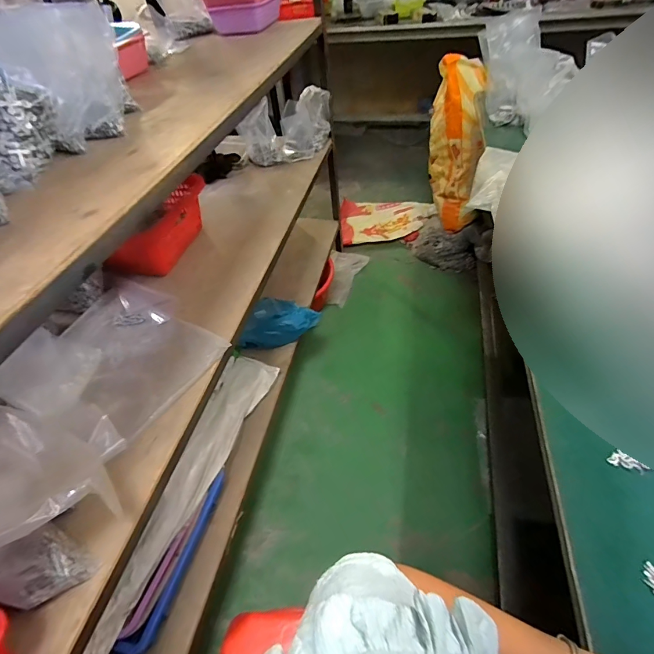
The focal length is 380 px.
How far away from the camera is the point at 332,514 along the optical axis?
1148 mm

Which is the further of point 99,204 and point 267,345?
point 267,345

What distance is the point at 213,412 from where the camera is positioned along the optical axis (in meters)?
1.05

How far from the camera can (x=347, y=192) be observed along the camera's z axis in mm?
2551

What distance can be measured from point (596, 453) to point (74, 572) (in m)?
0.71

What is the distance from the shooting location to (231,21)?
1.22m

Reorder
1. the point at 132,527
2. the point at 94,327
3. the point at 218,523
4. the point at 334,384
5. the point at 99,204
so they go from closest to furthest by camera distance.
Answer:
the point at 99,204
the point at 132,527
the point at 94,327
the point at 218,523
the point at 334,384

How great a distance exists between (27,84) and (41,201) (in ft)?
0.61

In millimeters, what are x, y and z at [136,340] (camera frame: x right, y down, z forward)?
(-423, 29, 852)

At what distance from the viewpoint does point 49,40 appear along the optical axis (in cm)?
61.3

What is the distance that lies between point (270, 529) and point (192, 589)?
28.4 cm

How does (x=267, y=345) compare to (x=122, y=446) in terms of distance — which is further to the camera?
(x=267, y=345)

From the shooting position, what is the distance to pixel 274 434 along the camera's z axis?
1.30m

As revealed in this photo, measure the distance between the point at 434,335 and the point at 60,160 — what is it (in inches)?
47.89

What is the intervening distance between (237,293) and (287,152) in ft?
2.74

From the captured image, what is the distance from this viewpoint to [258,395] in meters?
1.15

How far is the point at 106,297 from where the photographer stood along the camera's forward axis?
909 millimetres

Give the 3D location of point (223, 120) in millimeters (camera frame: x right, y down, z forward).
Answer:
(-188, -375, 695)

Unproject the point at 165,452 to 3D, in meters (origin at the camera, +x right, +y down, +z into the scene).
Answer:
(-0.275, 0.214, 0.652)

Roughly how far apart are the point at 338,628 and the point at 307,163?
4.630ft

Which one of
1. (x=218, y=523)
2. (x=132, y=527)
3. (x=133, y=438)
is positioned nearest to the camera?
(x=132, y=527)

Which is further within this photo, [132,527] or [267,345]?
[267,345]

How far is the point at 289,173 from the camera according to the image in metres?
1.34
